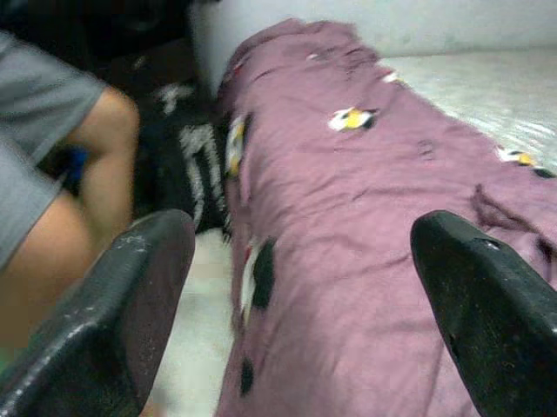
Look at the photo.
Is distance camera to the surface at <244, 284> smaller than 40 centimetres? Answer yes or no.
No
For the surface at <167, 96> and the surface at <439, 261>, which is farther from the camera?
The surface at <167, 96>
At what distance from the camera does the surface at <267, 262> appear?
Approx. 50.5 centimetres
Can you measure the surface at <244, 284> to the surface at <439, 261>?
Approx. 58.5 centimetres
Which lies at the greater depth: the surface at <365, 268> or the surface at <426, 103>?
The surface at <426, 103>
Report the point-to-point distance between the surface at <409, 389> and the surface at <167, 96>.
Approx. 100.8 centimetres
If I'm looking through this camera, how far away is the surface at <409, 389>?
Approx. 27.8 centimetres
